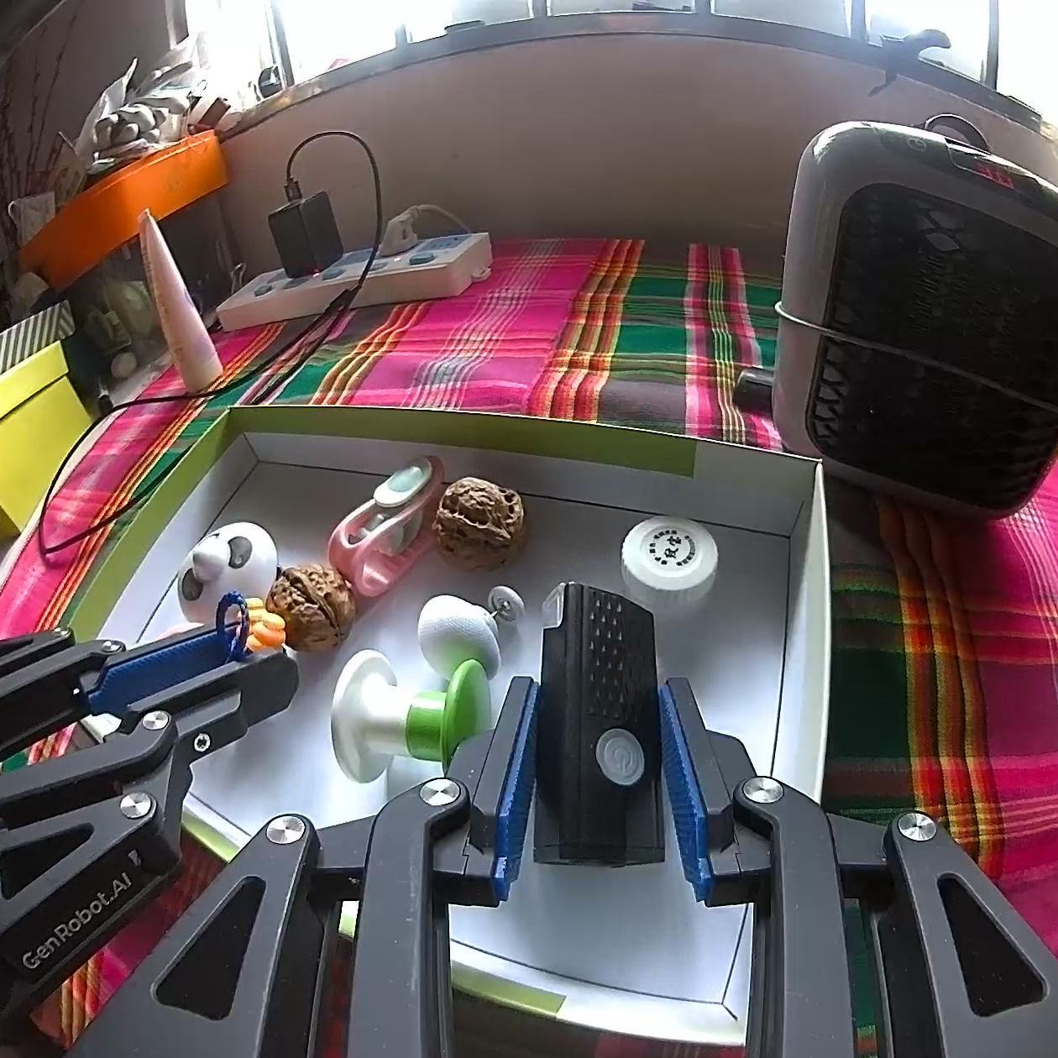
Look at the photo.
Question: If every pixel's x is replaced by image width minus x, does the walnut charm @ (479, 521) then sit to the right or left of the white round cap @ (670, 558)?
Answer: right

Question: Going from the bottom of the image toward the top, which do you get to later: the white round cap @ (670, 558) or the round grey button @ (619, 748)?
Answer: the white round cap

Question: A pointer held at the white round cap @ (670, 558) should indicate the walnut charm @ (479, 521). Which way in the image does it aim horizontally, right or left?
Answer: left

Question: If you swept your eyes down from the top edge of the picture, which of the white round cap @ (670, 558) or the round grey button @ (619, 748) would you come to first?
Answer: the white round cap

